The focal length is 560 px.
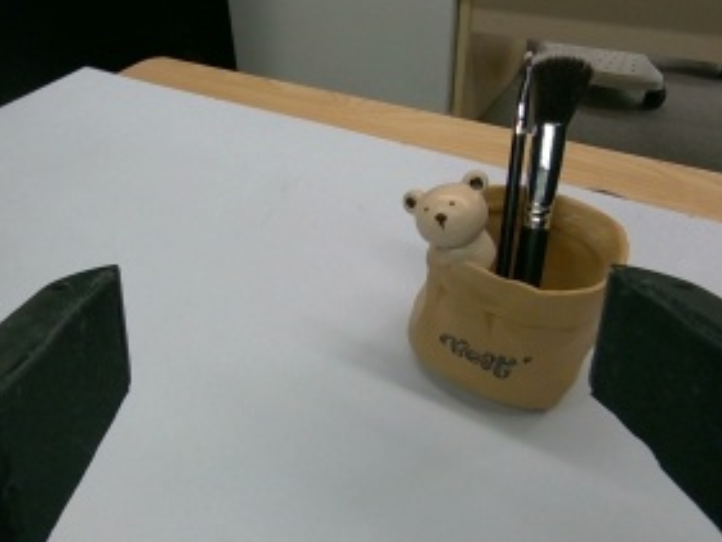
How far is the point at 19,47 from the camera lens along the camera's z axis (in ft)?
3.912

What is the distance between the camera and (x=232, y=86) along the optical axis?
23.31 inches

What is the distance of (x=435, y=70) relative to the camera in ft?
4.969

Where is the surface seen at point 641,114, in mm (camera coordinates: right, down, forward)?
(829, -469, 1728)

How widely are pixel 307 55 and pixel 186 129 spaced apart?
1.291 m

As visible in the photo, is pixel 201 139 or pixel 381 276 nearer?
pixel 381 276

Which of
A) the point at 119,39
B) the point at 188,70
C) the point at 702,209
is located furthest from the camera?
the point at 119,39

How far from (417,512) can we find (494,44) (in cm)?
162.8

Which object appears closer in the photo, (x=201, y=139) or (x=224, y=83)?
(x=201, y=139)

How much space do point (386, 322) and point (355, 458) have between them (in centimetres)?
8.2

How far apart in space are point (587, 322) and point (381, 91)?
1503 mm

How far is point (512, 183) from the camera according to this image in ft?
0.840

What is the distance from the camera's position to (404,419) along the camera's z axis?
0.856ft

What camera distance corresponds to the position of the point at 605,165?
1.473ft

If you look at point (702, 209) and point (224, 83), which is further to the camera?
point (224, 83)

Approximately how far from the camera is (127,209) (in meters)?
0.393

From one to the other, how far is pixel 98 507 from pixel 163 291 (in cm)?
13.2

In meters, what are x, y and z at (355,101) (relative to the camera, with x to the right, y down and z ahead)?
(-0.006, -0.169, 0.554)

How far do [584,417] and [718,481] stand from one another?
193 millimetres

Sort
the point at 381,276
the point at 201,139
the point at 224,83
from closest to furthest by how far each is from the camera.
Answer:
the point at 381,276
the point at 201,139
the point at 224,83

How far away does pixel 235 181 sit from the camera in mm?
415

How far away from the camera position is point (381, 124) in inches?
20.20

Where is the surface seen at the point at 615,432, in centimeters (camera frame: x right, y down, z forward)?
(11.0, 7.0, 25.5)
